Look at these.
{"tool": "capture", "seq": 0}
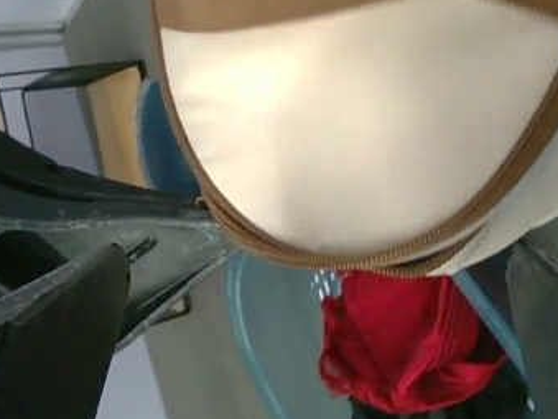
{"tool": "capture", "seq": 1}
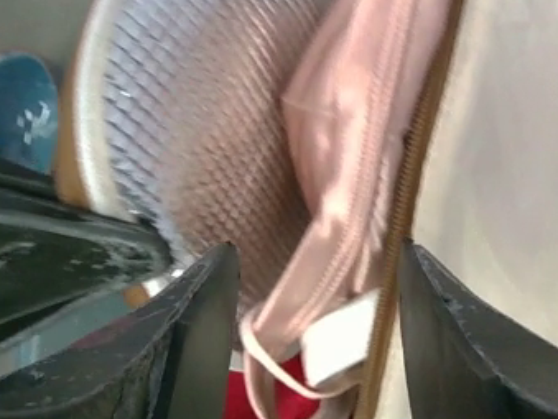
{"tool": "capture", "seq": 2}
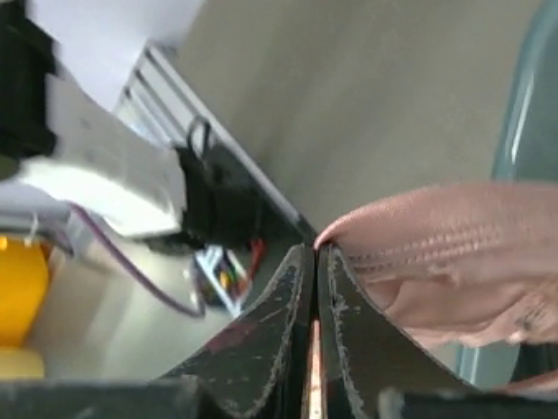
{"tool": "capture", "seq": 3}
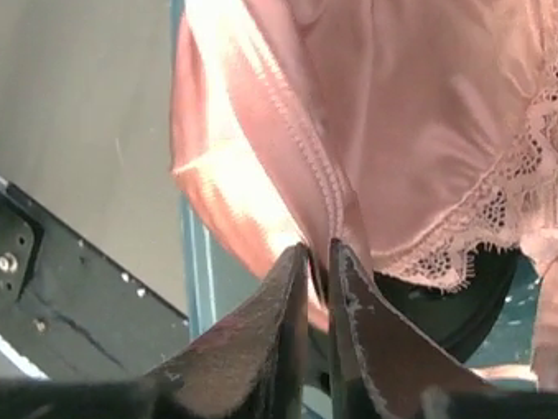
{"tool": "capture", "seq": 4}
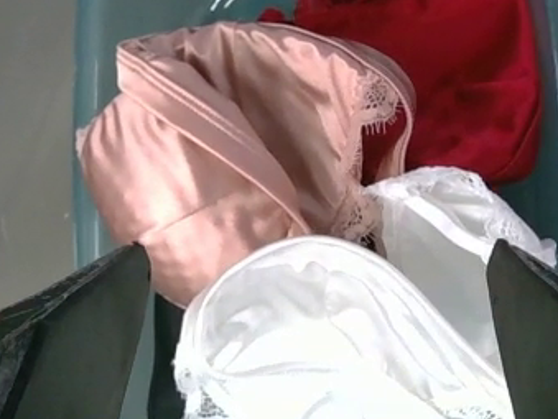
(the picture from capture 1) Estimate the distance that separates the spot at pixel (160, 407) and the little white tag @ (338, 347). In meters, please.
0.129

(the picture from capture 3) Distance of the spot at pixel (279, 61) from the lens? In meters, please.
0.144

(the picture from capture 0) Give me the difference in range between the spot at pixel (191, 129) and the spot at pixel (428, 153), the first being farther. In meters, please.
0.063

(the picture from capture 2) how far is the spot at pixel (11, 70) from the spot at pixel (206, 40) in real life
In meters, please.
0.471

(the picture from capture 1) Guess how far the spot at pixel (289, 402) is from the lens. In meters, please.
0.229

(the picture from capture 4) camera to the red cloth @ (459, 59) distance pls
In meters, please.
0.319

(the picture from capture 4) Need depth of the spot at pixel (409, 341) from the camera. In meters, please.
0.243

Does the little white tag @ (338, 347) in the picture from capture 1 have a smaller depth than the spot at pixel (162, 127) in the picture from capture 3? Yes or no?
Yes

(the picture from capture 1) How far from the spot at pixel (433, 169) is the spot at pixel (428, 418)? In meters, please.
0.105

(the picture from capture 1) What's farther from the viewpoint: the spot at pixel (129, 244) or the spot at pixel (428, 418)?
spot at pixel (129, 244)

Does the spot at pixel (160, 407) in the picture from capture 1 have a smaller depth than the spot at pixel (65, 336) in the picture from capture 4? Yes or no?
Yes

